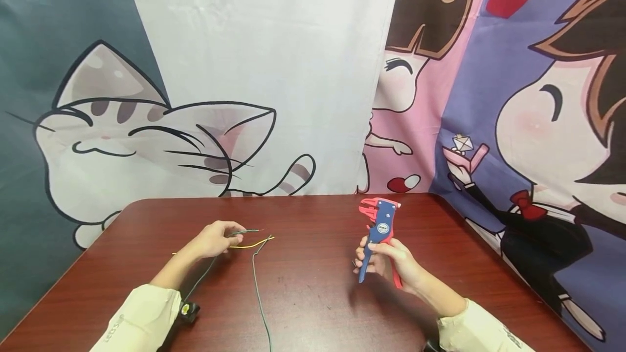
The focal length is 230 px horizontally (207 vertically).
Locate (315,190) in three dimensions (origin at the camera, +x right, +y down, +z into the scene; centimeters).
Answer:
(0.4, 5.1, 75.5)

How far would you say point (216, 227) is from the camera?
1.522 feet

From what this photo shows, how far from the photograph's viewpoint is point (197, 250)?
40.5cm

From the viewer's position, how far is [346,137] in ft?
2.110

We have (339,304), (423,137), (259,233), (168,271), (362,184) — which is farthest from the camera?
(362,184)

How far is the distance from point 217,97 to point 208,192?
0.320 m

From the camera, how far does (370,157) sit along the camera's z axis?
69.8cm

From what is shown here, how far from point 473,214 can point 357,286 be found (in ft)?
1.381

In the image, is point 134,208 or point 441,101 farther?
point 134,208

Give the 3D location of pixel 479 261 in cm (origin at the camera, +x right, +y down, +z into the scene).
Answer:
(41.4, 23.7, 57.0)

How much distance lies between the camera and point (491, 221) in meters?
0.586

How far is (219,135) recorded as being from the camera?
1.968 feet

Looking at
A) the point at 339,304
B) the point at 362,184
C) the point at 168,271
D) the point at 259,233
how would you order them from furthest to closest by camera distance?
the point at 362,184, the point at 259,233, the point at 339,304, the point at 168,271

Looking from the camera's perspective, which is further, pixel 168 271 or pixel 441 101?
pixel 441 101

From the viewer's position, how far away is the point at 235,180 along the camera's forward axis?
27.47 inches

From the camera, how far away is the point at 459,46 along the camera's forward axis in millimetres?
530

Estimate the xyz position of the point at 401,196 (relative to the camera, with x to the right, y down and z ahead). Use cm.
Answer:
(30.3, 7.7, 79.5)

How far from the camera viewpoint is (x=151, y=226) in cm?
62.4

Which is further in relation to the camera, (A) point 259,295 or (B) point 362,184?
(B) point 362,184

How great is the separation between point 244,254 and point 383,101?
547 millimetres

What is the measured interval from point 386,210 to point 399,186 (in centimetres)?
38.7

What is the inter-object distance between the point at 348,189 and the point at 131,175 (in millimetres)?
636

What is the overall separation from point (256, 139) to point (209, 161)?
6.34 inches
